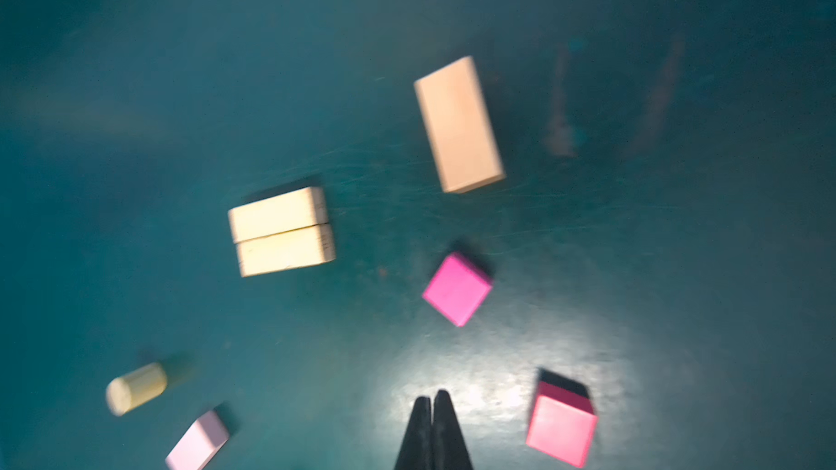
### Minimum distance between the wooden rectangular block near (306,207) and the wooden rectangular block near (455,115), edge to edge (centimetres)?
9.3

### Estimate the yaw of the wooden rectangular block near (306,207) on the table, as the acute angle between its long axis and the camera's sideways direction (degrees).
12

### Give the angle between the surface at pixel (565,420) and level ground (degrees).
1

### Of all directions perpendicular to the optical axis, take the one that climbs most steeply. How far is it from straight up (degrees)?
69

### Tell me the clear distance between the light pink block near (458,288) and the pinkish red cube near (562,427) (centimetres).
5.2

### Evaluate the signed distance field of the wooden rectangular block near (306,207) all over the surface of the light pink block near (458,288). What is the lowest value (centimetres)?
8.7

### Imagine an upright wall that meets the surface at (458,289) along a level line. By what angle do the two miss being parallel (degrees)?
88

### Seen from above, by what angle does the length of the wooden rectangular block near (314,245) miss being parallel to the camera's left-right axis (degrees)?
11

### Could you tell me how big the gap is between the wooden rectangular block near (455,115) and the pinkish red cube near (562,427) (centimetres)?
11.0

